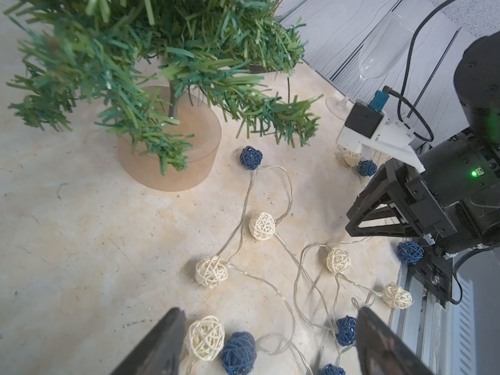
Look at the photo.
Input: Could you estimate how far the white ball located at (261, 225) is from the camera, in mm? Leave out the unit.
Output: 264
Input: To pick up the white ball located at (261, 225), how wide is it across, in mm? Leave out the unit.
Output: 29
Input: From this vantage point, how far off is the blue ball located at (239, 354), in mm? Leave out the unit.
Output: 193
